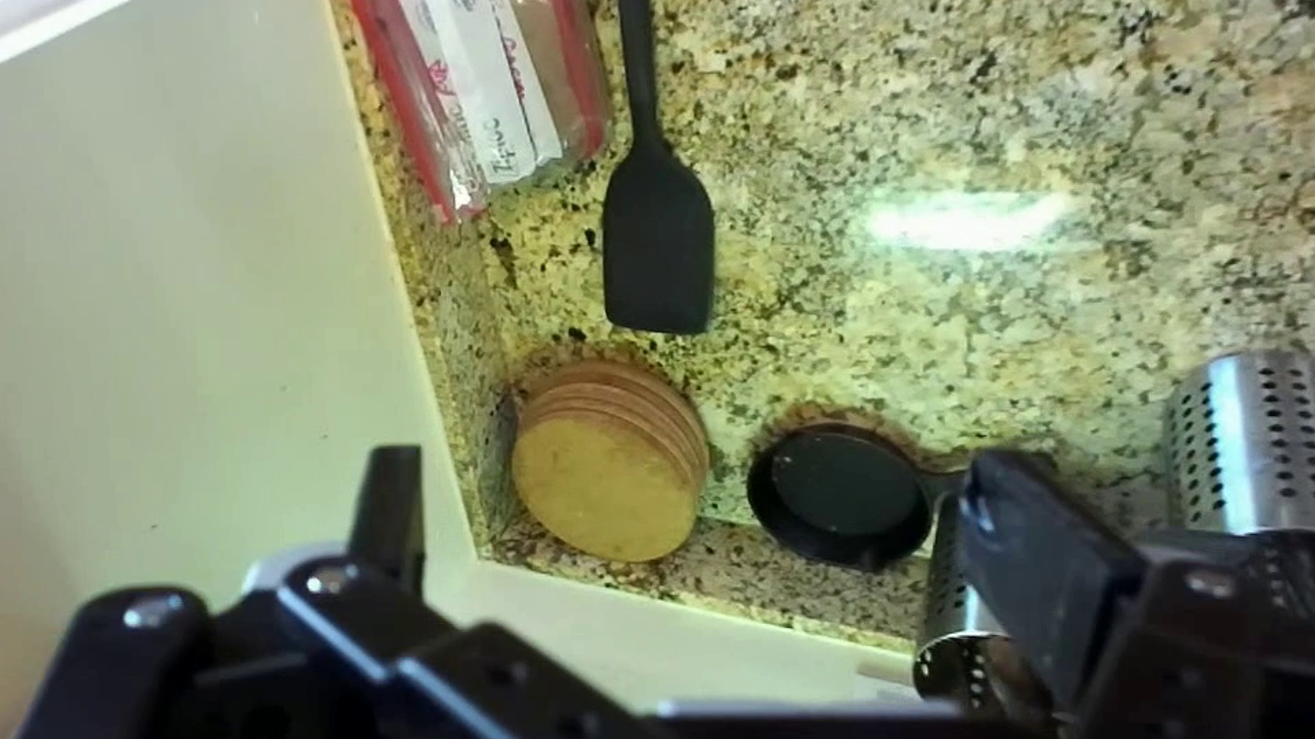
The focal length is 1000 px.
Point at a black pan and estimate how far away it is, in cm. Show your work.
Position in the image: (841, 496)
Edge pixels: (749, 474), (932, 516)
Apparent span = √((932 − 749)² + (516 − 474)²) = 188 px
Actual span ≈ 16.2 cm
Depth = focal length × actual span ÷ apparent span = 1000 × 16.2 ÷ 188 = 86.2 cm
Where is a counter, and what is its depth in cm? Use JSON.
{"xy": [859, 117], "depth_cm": 70.9}
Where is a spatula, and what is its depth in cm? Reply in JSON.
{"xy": [659, 242], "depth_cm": 83.2}
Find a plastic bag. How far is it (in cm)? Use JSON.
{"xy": [497, 78], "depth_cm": 72.0}
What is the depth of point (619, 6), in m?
0.716
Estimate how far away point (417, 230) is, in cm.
83.6
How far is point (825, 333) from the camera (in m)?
0.833
